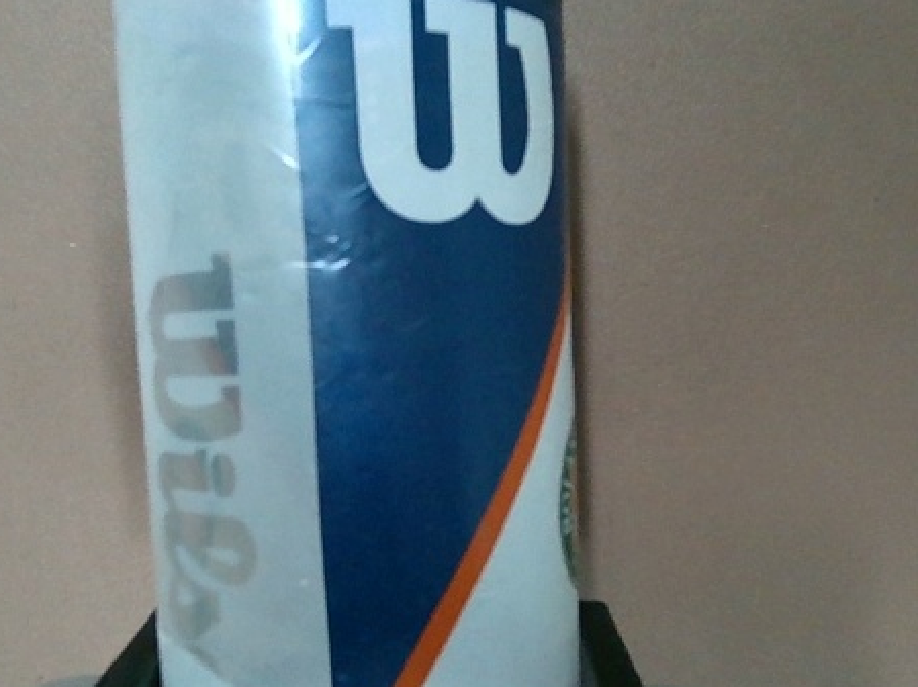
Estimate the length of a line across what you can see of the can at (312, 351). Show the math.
Physical size: about 6.5 cm
Edge pixels: (138, 356), (572, 346)
Size in pixels = sqrt((572 - 138)^2 + (356 - 346)^2) = 434 px
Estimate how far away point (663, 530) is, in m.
0.18
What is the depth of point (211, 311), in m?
0.11
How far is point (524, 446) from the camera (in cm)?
11.3
